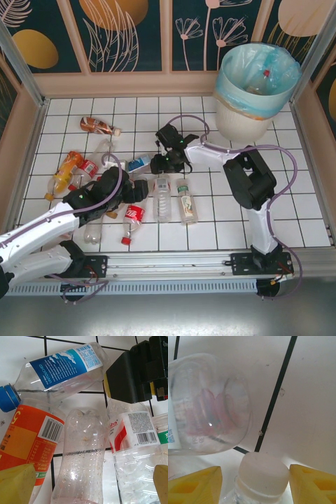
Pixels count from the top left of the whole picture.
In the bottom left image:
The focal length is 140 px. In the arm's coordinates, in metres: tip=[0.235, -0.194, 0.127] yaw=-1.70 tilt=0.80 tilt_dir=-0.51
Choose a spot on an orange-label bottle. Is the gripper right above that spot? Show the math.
Orange-label bottle: pixel (20, 445)
Spot straight below the gripper: (69, 465)
Gap right in the picture ≈ -0.054 m
Gap up in the picture ≈ 0.022 m
Picture right, in the arm's axes = (cos(yaw), sin(yaw)) = (cos(-1.70), sin(-1.70)) = (-0.129, -0.992)
Picture up, in the arm's axes = (-sin(yaw), cos(yaw)) = (0.992, -0.129)
Move = gap right × picture right + gap up × picture up = -0.054 × (-0.129, -0.992) + 0.022 × (0.992, -0.129) = (0.029, 0.051) m
Goal = tip + move = (0.235, -0.194) + (0.029, 0.051) = (0.264, -0.143) m
Distance to move = √(0.029² + 0.051²) = 0.059 m
Lined up (within 0.02 m)? 0.059 ≥ 0.02, so no
